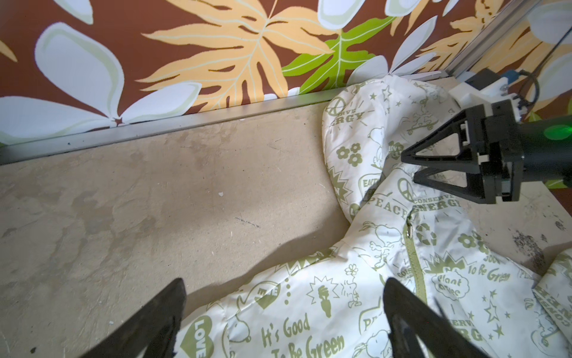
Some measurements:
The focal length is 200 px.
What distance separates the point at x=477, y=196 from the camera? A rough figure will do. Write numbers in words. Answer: Twenty-four centimetres
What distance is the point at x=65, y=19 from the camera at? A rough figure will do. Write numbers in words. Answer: Seventeen centimetres
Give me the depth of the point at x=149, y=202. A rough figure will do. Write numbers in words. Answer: Twenty-two centimetres
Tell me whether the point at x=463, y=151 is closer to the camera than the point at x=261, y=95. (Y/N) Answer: Y
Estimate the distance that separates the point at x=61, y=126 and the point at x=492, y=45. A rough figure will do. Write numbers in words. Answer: Eighty centimetres
